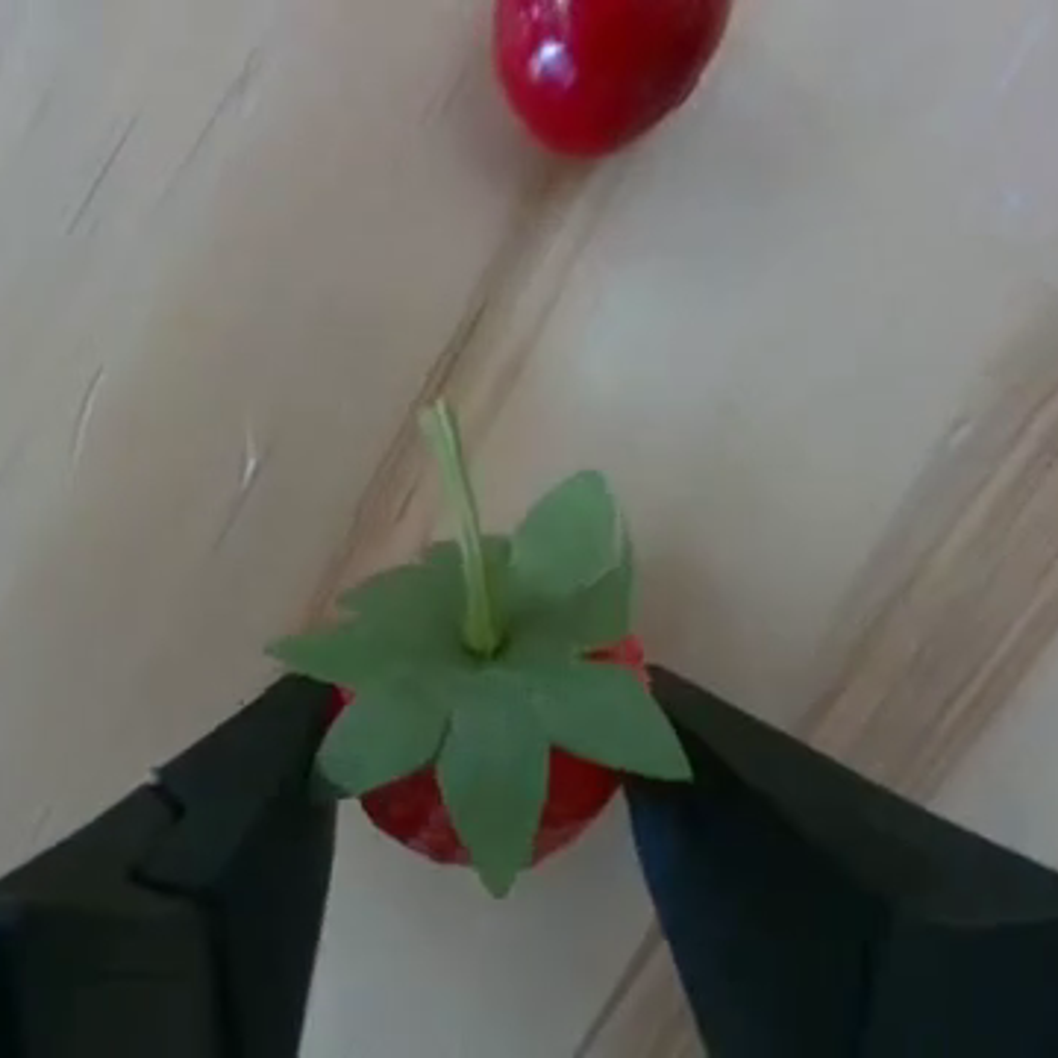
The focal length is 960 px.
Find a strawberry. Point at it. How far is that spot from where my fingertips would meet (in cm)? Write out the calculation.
Where the fingertips would meet: pixel (481, 706), depth ≈ 11.0 cm
Strawberry: pixel (498, 718), depth ≈ 8.5 cm
Forward = object depth − fingertip depth = 8.5 − 11.0 = -2.5 cm
Right of the fingertips ≈ -0.1 cm
Down from the fingertips ≈ -0.3 cm
Straight-line distance = √(forward² + right² + down²) = √((-2.5)² + (-0.1)² + (-0.3)²) = 2.5 cm
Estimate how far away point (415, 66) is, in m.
0.103
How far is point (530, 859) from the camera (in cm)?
9.2
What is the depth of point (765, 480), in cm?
11.1
